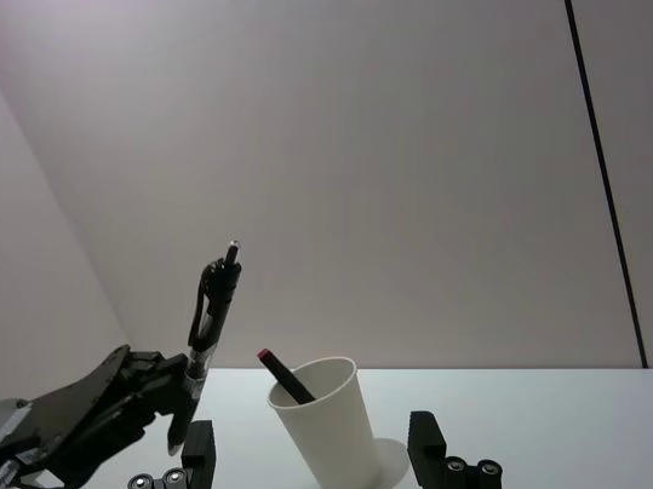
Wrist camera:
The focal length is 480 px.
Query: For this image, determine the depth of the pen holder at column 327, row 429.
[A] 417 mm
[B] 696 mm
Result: A
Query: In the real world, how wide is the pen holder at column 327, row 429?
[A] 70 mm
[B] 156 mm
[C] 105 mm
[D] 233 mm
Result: A
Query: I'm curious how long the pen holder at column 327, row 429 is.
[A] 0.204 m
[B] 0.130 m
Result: B
